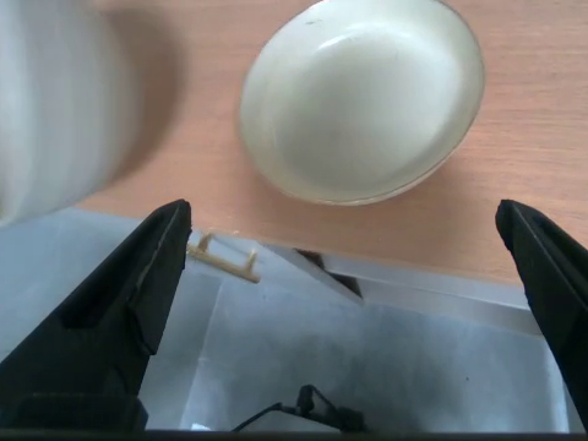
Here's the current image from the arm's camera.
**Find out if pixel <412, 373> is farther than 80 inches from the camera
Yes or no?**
no

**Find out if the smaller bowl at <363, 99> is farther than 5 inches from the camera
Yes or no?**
yes

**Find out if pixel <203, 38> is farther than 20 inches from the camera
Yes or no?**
no

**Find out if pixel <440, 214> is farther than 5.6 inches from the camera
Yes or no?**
yes

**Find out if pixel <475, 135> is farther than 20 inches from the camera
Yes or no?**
no

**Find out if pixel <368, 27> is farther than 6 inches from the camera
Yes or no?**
yes

